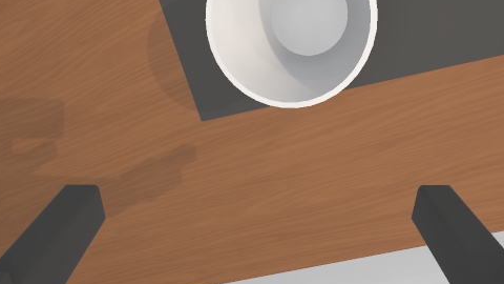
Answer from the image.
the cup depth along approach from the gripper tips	6.7 inches
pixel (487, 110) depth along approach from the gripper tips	5.4 inches
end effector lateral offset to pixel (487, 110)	Right 6.2 inches
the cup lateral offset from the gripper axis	Right 0.9 inches
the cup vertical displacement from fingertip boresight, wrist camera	Up 1.4 inches
